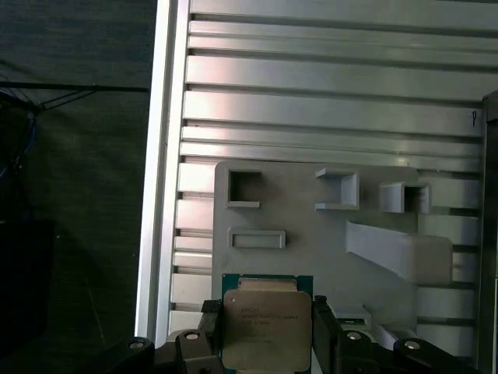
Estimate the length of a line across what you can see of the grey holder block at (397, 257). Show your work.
True size ~ 2.7 cm
Edge pixels: (395, 273), (402, 232)
Size in the image = sqrt((402 - 395)**2 + (273 - 232)**2) = 42 px
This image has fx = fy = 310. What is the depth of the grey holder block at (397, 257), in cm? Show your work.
Distance from the camera = focal length * true size / size in the image = 310 * 2.7 / 42 = 19.9 cm
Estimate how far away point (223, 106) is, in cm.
34.0
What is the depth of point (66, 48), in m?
1.24
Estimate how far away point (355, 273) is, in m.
0.33
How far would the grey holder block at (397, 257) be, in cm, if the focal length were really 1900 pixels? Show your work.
Distance from the camera = focal length * true size / size in the image = 1900 * 2.7 / 42 = 122.1 cm
